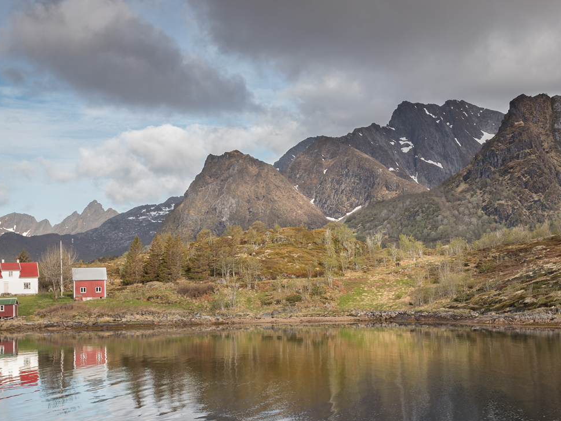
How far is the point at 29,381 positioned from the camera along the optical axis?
124 feet

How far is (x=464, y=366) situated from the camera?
3956 cm

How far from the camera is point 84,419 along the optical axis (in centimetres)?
2587

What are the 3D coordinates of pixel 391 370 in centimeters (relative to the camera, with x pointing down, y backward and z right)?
(1311, -3829, 906)

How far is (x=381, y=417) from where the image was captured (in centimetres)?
2418

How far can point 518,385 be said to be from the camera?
3106 cm

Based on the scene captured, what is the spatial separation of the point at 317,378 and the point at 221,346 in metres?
25.7

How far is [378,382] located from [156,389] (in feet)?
50.4

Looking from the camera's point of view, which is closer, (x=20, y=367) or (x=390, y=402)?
(x=390, y=402)

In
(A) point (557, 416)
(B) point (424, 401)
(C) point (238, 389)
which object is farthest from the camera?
(C) point (238, 389)

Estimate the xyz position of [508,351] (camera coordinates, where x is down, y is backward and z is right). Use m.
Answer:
(14.56, -47.55, 23.42)

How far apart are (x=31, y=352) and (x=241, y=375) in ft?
101

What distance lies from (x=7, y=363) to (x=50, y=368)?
22.5 ft

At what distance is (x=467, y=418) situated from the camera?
23.5m

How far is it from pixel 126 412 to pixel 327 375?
1601 cm

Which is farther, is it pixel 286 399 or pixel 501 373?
pixel 501 373

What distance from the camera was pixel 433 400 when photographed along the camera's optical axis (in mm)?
27543

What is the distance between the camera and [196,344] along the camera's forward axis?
62.8 meters

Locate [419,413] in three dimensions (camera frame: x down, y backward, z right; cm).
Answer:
(1077, -2465, 738)

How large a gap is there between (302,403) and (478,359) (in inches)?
889

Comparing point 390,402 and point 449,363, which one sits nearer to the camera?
point 390,402

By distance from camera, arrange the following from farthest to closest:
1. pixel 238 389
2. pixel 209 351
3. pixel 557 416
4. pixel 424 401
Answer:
pixel 209 351 > pixel 238 389 > pixel 424 401 > pixel 557 416

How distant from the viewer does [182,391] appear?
3268 centimetres
